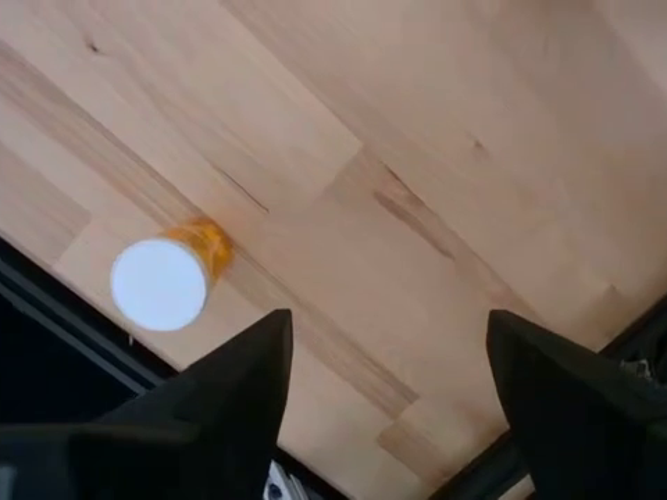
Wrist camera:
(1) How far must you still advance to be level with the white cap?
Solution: 96 millimeters
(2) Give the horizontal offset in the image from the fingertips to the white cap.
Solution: Left by 104 millimeters
